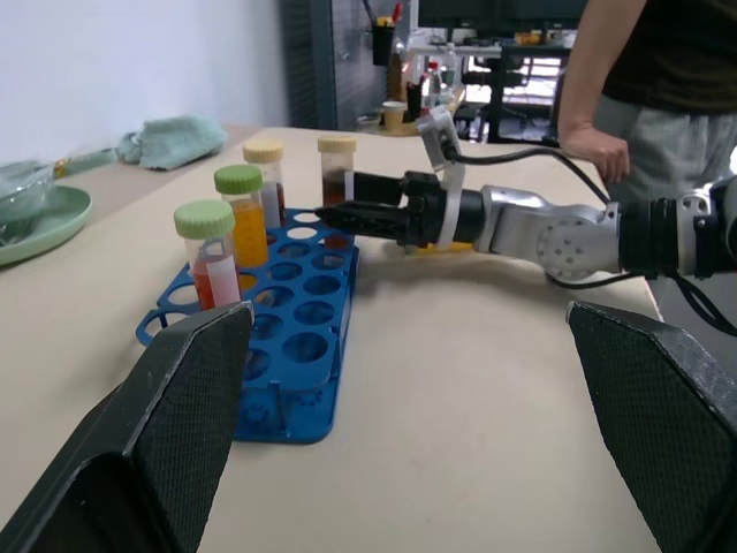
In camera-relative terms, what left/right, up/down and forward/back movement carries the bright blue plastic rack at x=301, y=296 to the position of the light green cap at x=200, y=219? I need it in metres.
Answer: Left: 0.049 meters / up: 0.046 meters / back: 0.060 meters.
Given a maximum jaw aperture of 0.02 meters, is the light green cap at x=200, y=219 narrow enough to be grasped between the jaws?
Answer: No.
